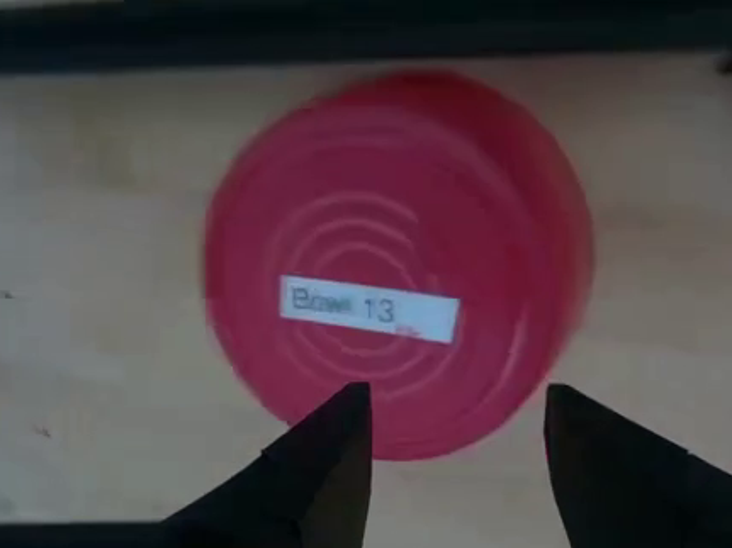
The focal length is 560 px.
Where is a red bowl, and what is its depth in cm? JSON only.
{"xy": [396, 306], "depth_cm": 14.0}
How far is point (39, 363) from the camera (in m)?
0.255
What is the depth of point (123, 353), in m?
0.237
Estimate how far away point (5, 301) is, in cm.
24.8
